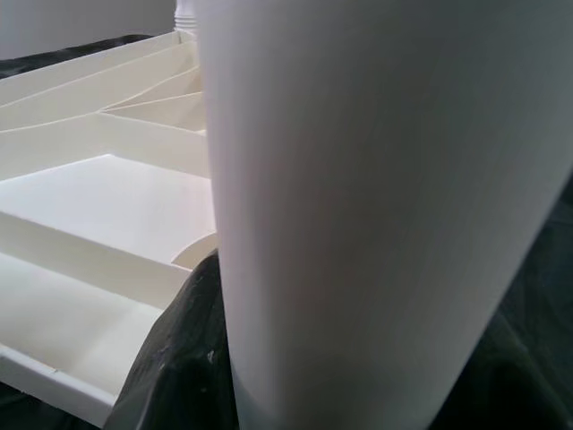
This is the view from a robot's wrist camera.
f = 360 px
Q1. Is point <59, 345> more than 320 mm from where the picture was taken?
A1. No.

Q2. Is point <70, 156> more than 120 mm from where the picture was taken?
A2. Yes.

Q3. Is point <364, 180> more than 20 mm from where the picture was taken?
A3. Yes.

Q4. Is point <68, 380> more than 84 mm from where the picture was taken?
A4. Yes.

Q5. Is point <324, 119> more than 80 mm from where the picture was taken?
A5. No.

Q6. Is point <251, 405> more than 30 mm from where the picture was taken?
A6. Yes.

